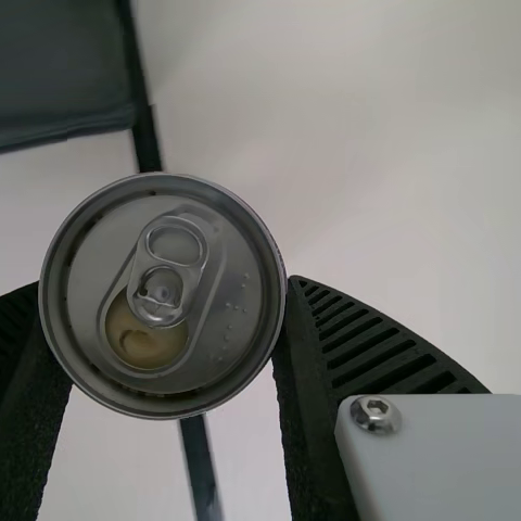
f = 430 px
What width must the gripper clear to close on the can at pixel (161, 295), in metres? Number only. 0.055
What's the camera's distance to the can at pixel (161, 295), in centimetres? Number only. 9.4
